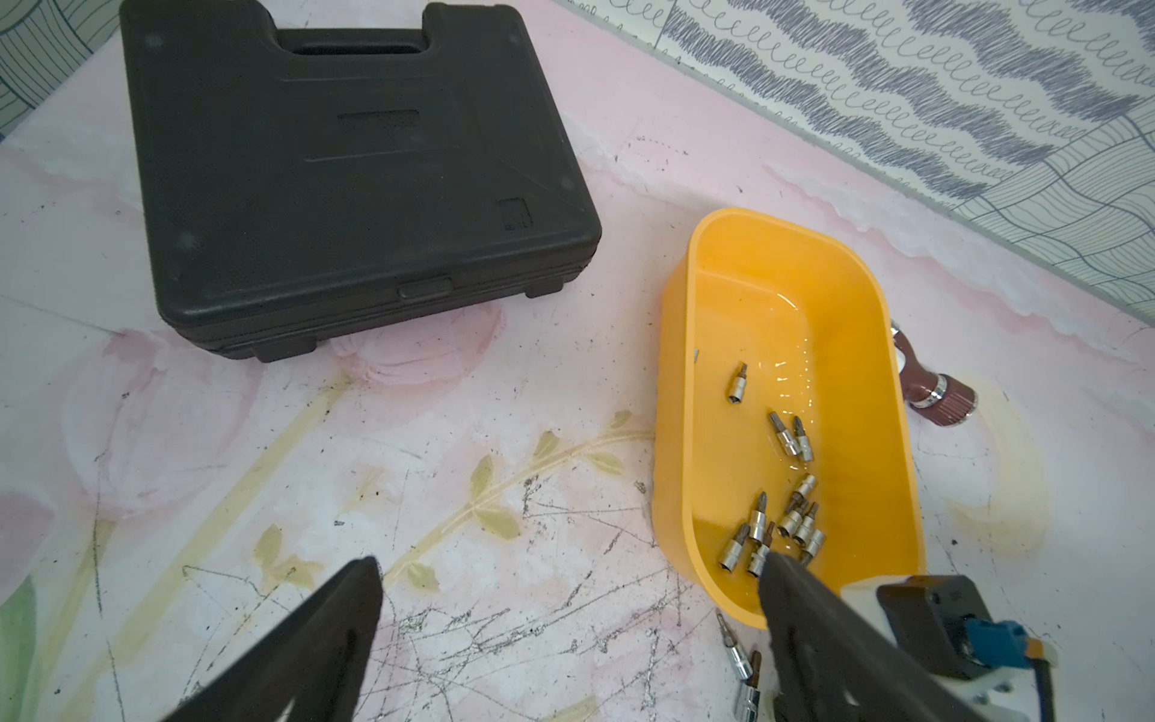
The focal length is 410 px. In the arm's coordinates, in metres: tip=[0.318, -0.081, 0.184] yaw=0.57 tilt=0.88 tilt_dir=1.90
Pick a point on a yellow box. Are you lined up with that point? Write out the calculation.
Yellow box: at (772, 299)
Going straight down, the gripper lands at: (497, 546)
Gap right in the picture: about 0.222 m
Gap up in the picture: about 0.178 m
Picture right, in the arm's axes = (cos(yaw), sin(yaw)) = (cos(0.57), sin(0.57)) = (0.842, 0.540)
Picture up, in the arm's axes = (-sin(yaw), cos(yaw)) = (-0.540, 0.842)
Move = gap right * picture right + gap up * picture up = 0.222 * (0.842, 0.540) + 0.178 * (-0.540, 0.842) = (0.091, 0.270) m
New position = tip + move = (0.318, -0.081) + (0.091, 0.270) = (0.409, 0.189) m
Distance to move = sqrt(0.091^2 + 0.270^2) = 0.285 m
Lined up (within 0.02 m)? 0.285 >= 0.02, so no
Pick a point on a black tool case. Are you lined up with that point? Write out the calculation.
Black tool case: at (363, 186)
Going straight down, the gripper lands at: (497, 546)
Gap right in the picture: about -0.089 m
Gap up in the picture: about 0.170 m
Picture right, in the arm's axes = (cos(yaw), sin(yaw)) = (cos(0.57), sin(0.57)) = (0.842, 0.540)
Picture up, in the arm's axes = (-sin(yaw), cos(yaw)) = (-0.540, 0.842)
Move = gap right * picture right + gap up * picture up = -0.089 * (0.842, 0.540) + 0.170 * (-0.540, 0.842) = (-0.167, 0.095) m
New position = tip + move = (0.318, -0.081) + (-0.167, 0.095) = (0.151, 0.014) m
Distance to move = sqrt((-0.167)^2 + 0.095^2) = 0.192 m
Lined up (within 0.02 m)? 0.192 >= 0.02, so no
